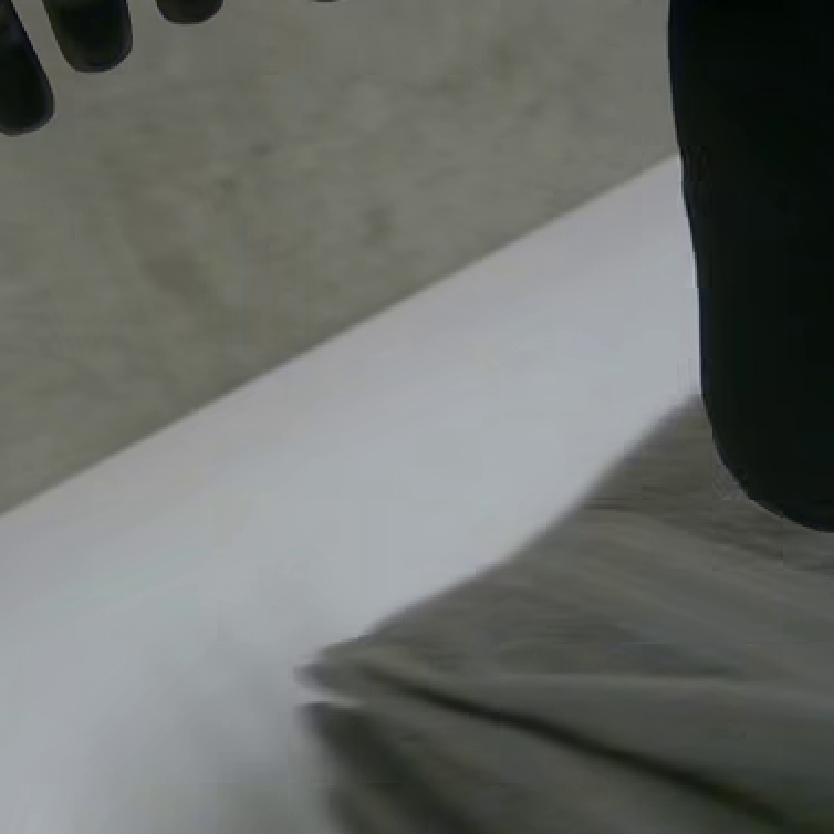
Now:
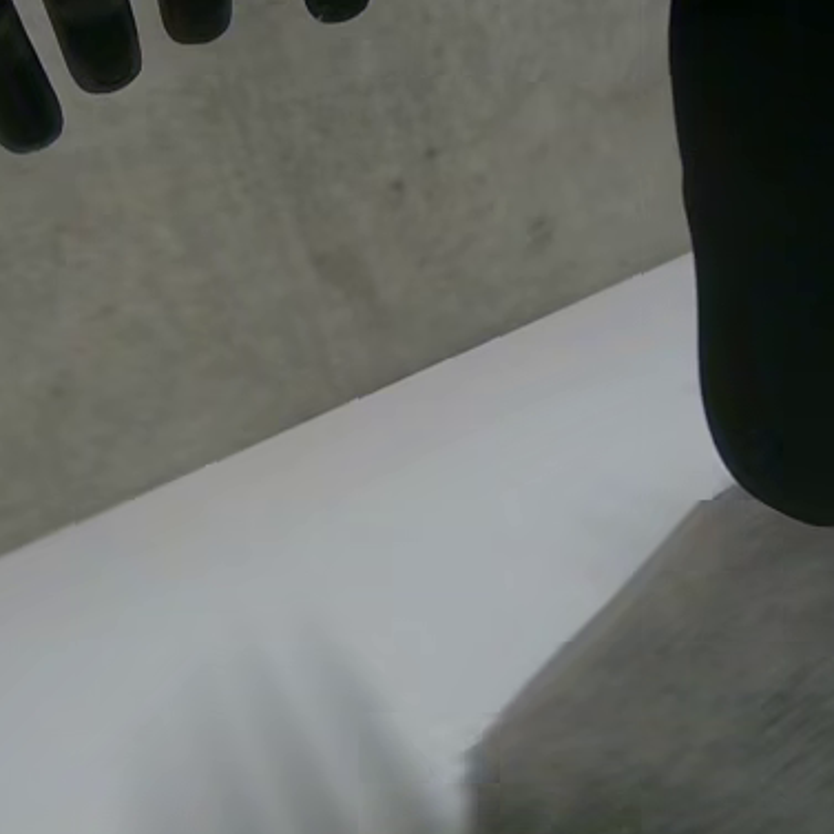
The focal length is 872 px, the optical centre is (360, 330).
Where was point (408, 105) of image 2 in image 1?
[232, 100]
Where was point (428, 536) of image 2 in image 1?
[273, 533]
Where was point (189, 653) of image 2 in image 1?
[17, 689]
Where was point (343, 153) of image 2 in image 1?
[168, 152]
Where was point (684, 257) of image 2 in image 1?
[518, 242]
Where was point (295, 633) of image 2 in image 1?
[133, 651]
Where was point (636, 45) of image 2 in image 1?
[456, 36]
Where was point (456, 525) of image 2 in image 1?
[302, 518]
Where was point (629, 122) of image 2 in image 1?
[455, 112]
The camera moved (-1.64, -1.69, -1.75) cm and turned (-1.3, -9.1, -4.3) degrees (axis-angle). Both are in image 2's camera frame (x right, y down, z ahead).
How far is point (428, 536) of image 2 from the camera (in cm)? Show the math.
In image 1: (273, 533)
Lens distortion: small
With the camera's turn undone = (273, 533) rotated by (1.3, 9.1, 4.3) degrees = (398, 510)
Parallax in x = 398 − 428 = -30 px
Pixels from centre = 398 − 360 = 38 px
Depth = (focal length × move right − pixels from centre × move ahead) / parallax = (872 × (-1.64) − 38 × (-1.75)) / (-30) = (-1430.08 − (-66.5)) / (-30) = -1363.58 / (-30) = 45.5 cm
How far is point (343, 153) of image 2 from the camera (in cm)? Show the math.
In image 1: (168, 152)
Lens distortion: small
With the camera's turn undone = (168, 152) rotated by (1.3, 9.1, 4.3) degrees = (323, 127)
Parallax in y = 127 − 153 = -26 px
Pixels from centre = 127 − 330 = -203 px
Depth = (focal length × move down − pixels from centre × move ahead) / parallax = (872 × (-1.69) − (-203) × (-1.75)) / (-26) = (-1473.68 − 355.25) / (-26) = -1828.93 / (-26) = 70.3 cm
